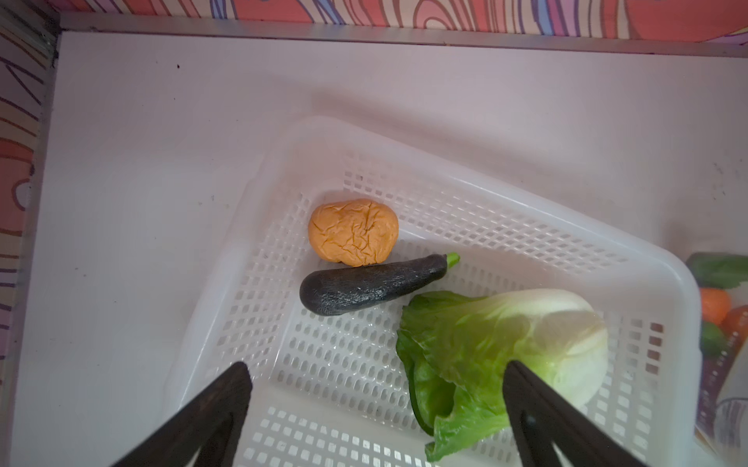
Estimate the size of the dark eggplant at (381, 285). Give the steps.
Physical size ~ 14.3 cm
Edges: (300, 297), (443, 276)
Size in the image = sqrt((443 - 300)**2 + (297 - 276)**2) = 145 px
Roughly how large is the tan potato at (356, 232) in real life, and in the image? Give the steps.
Physical size ~ 8.4 cm
Edges: (309, 240), (398, 226)
Size in the image = sqrt((398 - 309)**2 + (240 - 226)**2) = 90 px
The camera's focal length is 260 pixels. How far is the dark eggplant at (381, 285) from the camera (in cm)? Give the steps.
Depth = focal length * physical size / size in the image = 260 * 14.3 / 145 = 25.6 cm
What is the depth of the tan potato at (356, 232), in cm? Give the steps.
Depth = focal length * physical size / size in the image = 260 * 8.4 / 90 = 24.3 cm
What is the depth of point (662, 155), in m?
0.34
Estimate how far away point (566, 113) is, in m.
0.34
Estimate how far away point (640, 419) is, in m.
0.20
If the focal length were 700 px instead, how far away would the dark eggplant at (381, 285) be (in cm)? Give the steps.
Depth = focal length * physical size / size in the image = 700 * 14.3 / 145 = 69.0 cm
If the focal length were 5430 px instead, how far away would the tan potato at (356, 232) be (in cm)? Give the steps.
Depth = focal length * physical size / size in the image = 5430 * 8.4 / 90 = 506.8 cm
